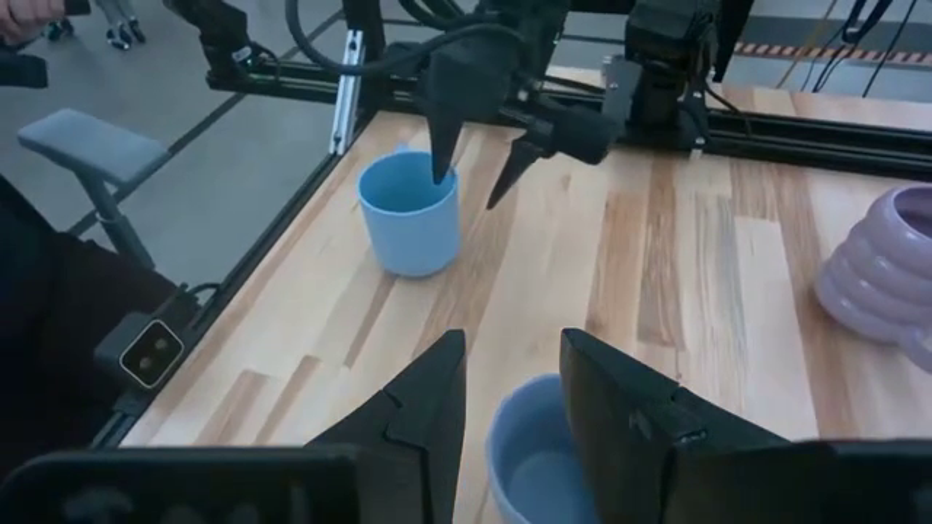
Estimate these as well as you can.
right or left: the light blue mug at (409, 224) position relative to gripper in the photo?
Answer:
left
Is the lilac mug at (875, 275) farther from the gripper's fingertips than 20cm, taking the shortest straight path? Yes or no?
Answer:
Yes.
